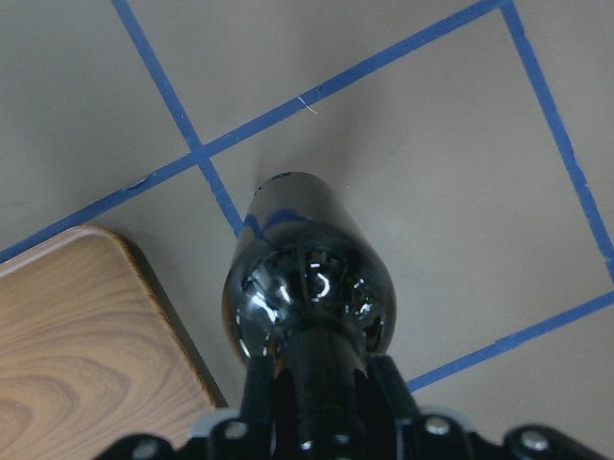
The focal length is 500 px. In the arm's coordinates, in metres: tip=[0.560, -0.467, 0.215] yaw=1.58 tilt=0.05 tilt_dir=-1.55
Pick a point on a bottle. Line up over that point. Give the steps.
Bottle: at (309, 288)
Where the gripper would land: (314, 245)
Offset right in the image ≈ -0.003 m
Offset up in the image ≈ 0.025 m (measured parallel to the ground, though from here the point appears below the landing spot)
Image right, in the arm's axes = (cos(yaw), sin(yaw)) = (cos(1.58), sin(1.58)) = (-0.009, 1.000)
Image up, in the arm's axes = (-sin(yaw), cos(yaw)) = (-1.000, -0.009)
Move = offset right × image right + offset up × image up = -0.003 × (-0.009, 1.000) + 0.025 × (-1.000, -0.009) = (-0.025, -0.003) m
New position = tip + move = (0.560, -0.467) + (-0.025, -0.003) = (0.535, -0.470) m
Length of the move = √((-0.025)² + (-0.003)²) = 0.025 m
Lined up already (within 0.02 m)? 0.025 ≥ 0.02, so no
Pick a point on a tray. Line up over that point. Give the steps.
Tray: at (45, 342)
Where the gripper would land: (314, 245)
Offset right in the image ≈ -0.221 m
Offset up in the image ≈ -0.077 m
Image right, in the arm's axes = (cos(yaw), sin(yaw)) = (cos(1.58), sin(1.58)) = (-0.009, 1.000)
Image up, in the arm's axes = (-sin(yaw), cos(yaw)) = (-1.000, -0.009)
Move = offset right × image right + offset up × image up = -0.221 × (-0.009, 1.000) + (-0.077) × (-1.000, -0.009) = (0.079, -0.220) m
New position = tip + move = (0.560, -0.467) + (0.079, -0.220) = (0.639, -0.687) m
Length of the move = √(0.079² + (-0.220)²) = 0.234 m
Lined up already (within 0.02 m)? 0.234 ≥ 0.02, so no
